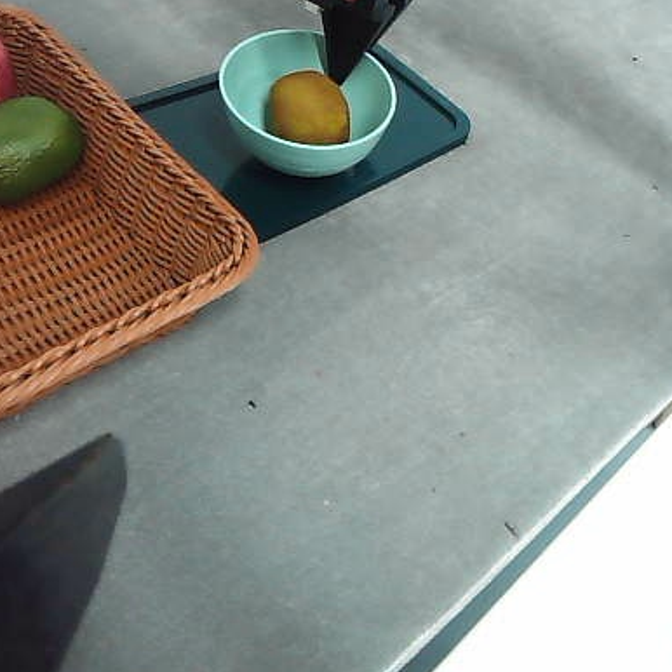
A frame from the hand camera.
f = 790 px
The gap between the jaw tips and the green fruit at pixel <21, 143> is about 42 centimeters.
